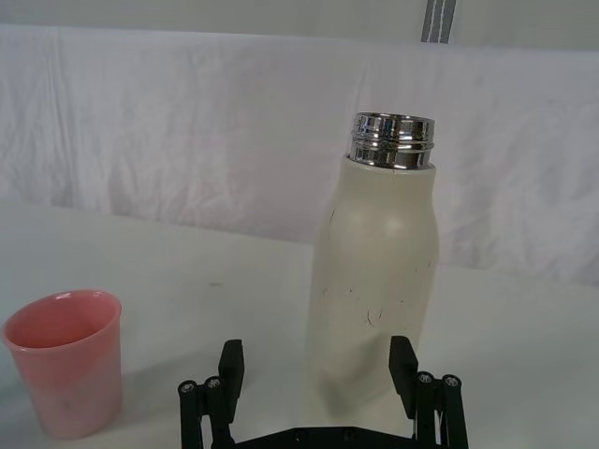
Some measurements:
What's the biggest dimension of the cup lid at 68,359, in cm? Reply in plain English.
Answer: It's about 10.0cm long.
